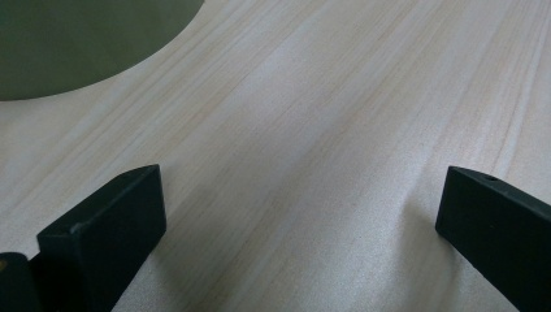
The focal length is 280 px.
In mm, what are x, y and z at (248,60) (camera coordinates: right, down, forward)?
(-12, -45, 131)

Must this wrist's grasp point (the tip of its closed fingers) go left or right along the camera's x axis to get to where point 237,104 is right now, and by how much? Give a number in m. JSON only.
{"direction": "left", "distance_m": 0.026}

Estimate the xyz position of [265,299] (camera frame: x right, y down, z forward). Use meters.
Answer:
(-0.003, 0.045, 0.087)

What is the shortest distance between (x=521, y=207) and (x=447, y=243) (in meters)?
0.04

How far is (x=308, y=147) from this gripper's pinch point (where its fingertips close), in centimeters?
1.2

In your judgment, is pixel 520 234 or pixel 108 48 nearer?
pixel 520 234

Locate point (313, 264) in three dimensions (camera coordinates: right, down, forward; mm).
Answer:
(12, 35, 92)

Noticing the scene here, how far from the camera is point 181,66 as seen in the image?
0.425 ft

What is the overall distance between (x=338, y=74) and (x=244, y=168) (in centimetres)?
6.1

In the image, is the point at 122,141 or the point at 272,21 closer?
the point at 122,141

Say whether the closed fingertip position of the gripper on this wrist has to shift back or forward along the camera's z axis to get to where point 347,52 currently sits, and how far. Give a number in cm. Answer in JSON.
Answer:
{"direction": "forward", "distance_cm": 2.0}

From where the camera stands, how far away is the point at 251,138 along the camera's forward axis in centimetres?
11.3

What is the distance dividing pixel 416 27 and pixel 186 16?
0.378ft

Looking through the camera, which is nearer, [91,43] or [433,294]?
[433,294]

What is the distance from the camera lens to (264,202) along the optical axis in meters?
0.10

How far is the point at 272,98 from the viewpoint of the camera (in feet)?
0.40

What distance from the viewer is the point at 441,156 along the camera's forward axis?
0.11 meters

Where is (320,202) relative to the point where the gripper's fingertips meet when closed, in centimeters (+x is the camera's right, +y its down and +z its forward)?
(0.6, 0.9, -1.2)

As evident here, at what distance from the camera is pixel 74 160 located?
0.11 meters

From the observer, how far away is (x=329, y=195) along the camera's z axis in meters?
0.10

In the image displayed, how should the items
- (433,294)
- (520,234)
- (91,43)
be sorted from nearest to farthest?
(520,234)
(433,294)
(91,43)

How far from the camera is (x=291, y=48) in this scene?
0.13 m

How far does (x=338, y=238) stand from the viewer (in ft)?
0.31

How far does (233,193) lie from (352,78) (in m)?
0.07

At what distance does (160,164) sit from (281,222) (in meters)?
0.05

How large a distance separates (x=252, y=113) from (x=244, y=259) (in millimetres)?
57

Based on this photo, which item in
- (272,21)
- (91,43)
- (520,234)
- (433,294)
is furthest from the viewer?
(272,21)
